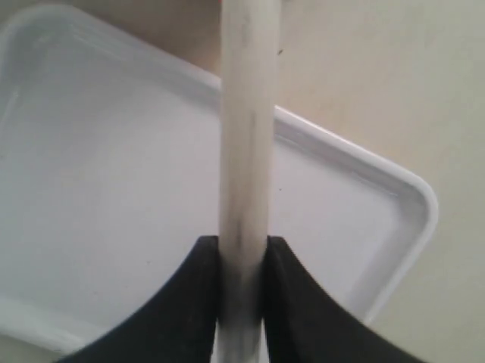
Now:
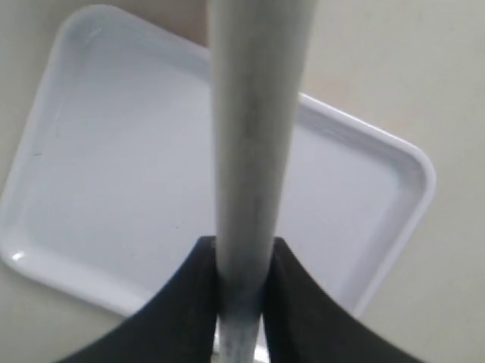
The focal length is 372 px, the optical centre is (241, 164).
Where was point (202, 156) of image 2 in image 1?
[181, 184]
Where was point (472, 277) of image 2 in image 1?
[465, 308]
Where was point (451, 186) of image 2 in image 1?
[450, 217]
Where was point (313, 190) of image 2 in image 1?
[305, 222]
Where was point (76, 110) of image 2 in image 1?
[26, 129]
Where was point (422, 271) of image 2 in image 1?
[415, 304]
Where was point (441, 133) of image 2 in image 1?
[444, 162]
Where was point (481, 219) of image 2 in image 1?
[478, 251]
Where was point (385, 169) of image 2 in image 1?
[384, 200]
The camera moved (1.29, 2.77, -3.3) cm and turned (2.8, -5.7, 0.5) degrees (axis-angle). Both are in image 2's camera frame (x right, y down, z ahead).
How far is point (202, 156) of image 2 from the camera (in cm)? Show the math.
Match in image 1: (181, 184)
Lens distortion: small
Corrected for the turn = (181, 184) rotated by (-2.8, 5.7, -0.5) degrees = (219, 202)
Disparity in y = 202 − 156 = 46 px
Pixels from centre = 202 − 164 = 38 px
Depth = (focal length × move down − pixels from centre × move ahead) ÷ disparity = (372 × 2.77 − 38 × (-3.3)) ÷ 46 = (1030.44 − (-125.4)) ÷ 46 = 1155.84 ÷ 46 = 25.1 cm
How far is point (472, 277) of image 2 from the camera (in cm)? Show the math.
Match in image 1: (465, 308)
Lens distortion: small
Corrected for the turn = (465, 308) rotated by (-2.8, 5.7, -0.5) degrees = (526, 338)
Disparity in y = 338 − 277 = 61 px
Pixels from centre = 338 − 164 = 174 px
Depth = (focal length × move down − pixels from centre × move ahead) ÷ disparity = (372 × 2.77 − 174 × (-3.3)) ÷ 61 = (1030.44 − (-574.2)) ÷ 61 = 1604.64 ÷ 61 = 26.3 cm
